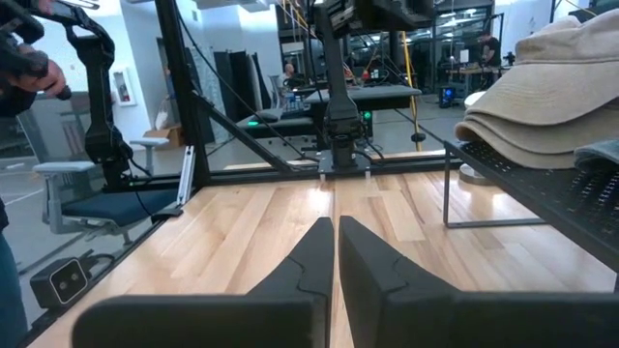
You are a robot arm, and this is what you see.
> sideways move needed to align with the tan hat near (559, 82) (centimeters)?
right 25.3 cm
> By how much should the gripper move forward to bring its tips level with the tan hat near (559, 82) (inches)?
approx. 9.6 in
